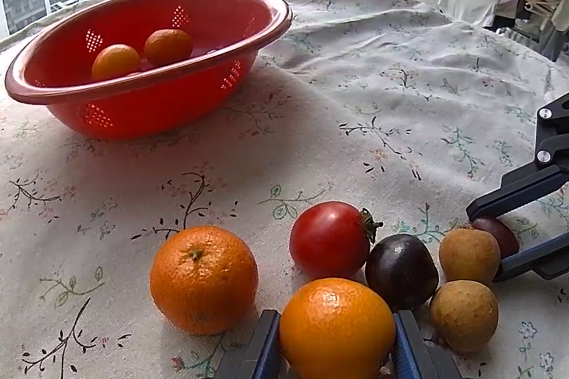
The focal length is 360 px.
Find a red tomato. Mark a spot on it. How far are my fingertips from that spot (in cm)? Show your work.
Where the fingertips would meet: at (336, 326), depth ≈ 13.1 cm
Red tomato: at (332, 238), depth ≈ 14.5 cm
Forward = object depth − fingertip depth = 14.5 − 13.1 = 1.4 cm
Right of the fingertips ≈ -0.2 cm
Down from the fingertips ≈ -3.3 cm
Distance = √(forward² + right² + down²) = √(1.4² + (-0.2)² + (-3.3)²) = 3.6 cm
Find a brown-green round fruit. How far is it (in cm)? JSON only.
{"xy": [462, 308], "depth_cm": 13.7}
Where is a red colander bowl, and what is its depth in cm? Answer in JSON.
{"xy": [230, 23], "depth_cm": 26.6}
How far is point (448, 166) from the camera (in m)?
0.23
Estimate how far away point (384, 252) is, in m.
0.15
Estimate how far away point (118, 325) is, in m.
0.13
